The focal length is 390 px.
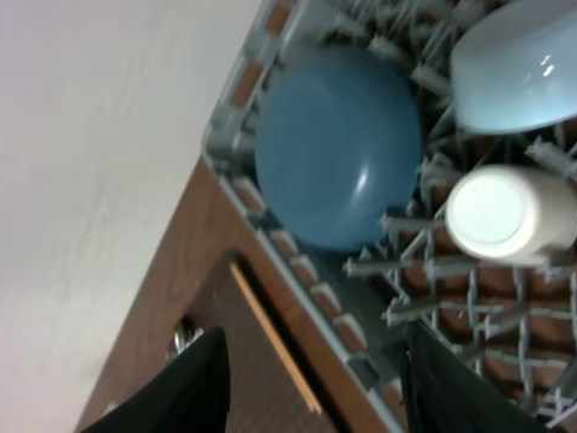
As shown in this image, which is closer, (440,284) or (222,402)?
(222,402)

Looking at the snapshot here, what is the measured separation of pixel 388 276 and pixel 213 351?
0.332m

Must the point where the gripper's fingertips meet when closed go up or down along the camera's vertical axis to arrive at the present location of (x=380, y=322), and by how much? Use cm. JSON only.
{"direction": "down", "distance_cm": 6.8}

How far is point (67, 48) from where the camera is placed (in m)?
0.488

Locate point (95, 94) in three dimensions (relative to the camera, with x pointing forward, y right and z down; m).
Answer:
(0.539, -0.261, -0.166)

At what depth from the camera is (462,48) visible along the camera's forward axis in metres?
0.256

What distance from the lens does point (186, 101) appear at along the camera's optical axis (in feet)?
2.003

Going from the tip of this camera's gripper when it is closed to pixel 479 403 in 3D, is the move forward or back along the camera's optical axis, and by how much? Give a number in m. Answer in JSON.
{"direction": "back", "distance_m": 0.038}

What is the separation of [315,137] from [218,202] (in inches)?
13.24

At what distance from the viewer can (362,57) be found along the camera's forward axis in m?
0.326

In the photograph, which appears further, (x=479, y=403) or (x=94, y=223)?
(x=94, y=223)

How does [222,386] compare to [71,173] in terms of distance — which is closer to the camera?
[222,386]

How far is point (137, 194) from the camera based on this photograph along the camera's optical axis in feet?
2.249

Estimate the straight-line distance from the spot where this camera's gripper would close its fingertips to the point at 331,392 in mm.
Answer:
406

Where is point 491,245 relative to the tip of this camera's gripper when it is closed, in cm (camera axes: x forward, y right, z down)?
(14.1, 12.1, -1.6)

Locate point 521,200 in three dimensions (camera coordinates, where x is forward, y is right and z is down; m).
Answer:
(0.222, 0.137, -0.010)

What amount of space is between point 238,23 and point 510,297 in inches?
19.67

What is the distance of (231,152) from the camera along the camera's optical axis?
20.30 inches

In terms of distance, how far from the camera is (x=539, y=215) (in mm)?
220

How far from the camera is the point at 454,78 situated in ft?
0.849

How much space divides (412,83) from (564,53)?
0.533 feet

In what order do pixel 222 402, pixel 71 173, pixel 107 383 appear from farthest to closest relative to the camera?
pixel 107 383 → pixel 71 173 → pixel 222 402

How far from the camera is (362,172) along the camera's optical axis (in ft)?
1.014

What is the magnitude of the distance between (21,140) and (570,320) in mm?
650

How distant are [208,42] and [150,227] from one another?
362 mm

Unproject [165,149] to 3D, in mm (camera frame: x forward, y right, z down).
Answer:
(651, -202, -110)

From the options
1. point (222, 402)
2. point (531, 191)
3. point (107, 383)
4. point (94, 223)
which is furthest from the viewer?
point (107, 383)
